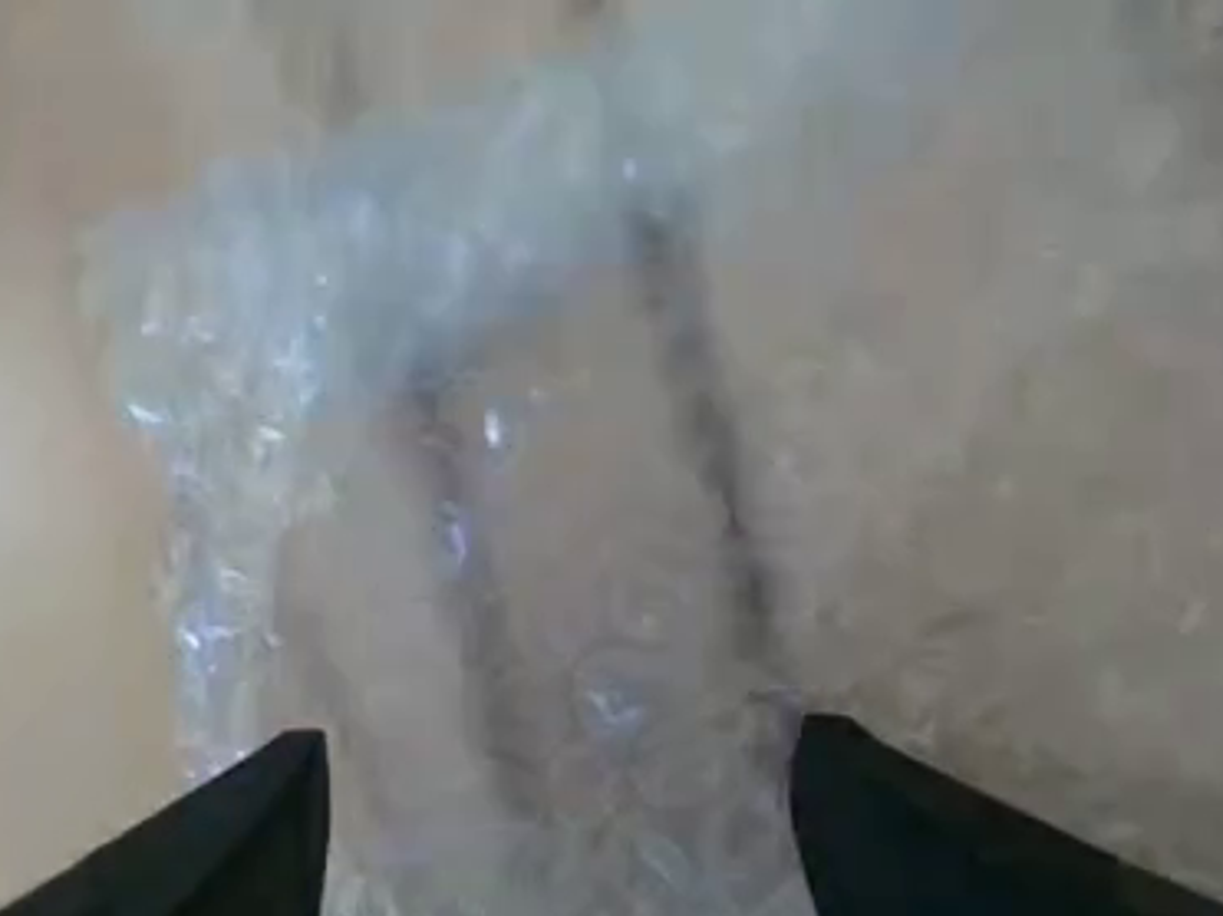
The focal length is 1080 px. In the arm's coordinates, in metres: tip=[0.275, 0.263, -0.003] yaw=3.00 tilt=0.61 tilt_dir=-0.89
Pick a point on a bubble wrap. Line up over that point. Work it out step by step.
Bubble wrap: at (891, 360)
Where the gripper would land: (601, 775)
Offset right in the picture ≈ 0.028 m
Offset up in the picture ≈ 0.041 m
Picture right, in the arm's axes = (cos(yaw), sin(yaw)) = (cos(3.00), sin(3.00)) = (-0.990, 0.141)
Picture up, in the arm's axes = (-sin(yaw), cos(yaw)) = (-0.141, -0.990)
Move = offset right × picture right + offset up × picture up = 0.028 × (-0.990, 0.141) + 0.041 × (-0.141, -0.990) = (-0.034, -0.037) m
New position = tip + move = (0.275, 0.263) + (-0.034, -0.037) = (0.241, 0.226) m
Distance to move = √((-0.034)² + (-0.037)²) = 0.050 m
Lined up to begin with (within 0.02 m)? 0.050 ≥ 0.02, so no
